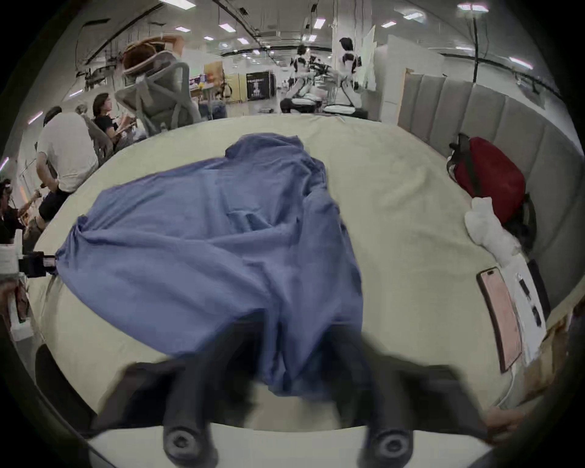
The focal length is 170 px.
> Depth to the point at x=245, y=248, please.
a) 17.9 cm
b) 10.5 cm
a
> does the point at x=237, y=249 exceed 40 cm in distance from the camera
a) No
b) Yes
a
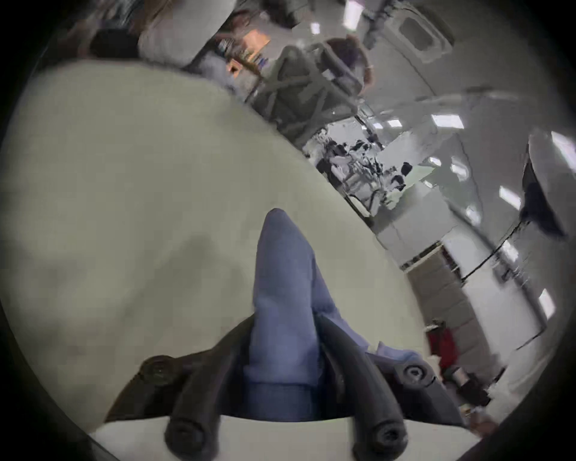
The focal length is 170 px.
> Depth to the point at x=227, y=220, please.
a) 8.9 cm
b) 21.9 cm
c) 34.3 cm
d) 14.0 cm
b
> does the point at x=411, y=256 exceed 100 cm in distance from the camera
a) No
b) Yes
b
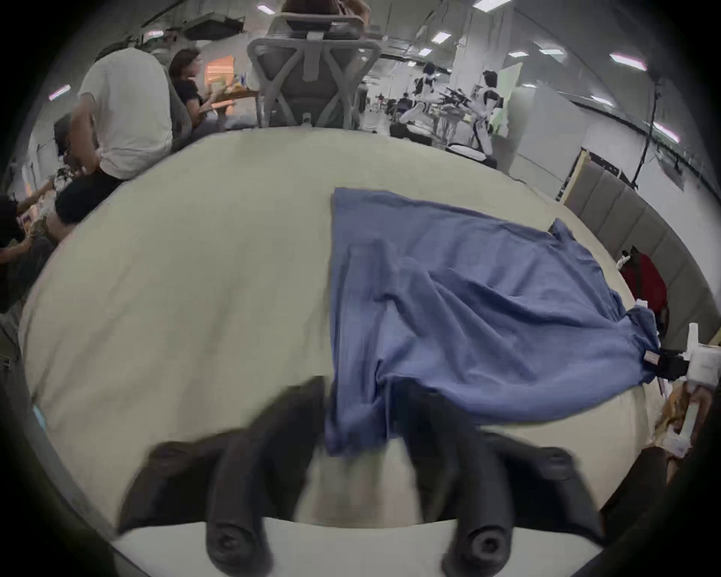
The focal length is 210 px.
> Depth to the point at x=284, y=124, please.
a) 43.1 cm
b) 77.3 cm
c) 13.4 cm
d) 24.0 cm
b
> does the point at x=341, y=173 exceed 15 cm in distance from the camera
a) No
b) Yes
b
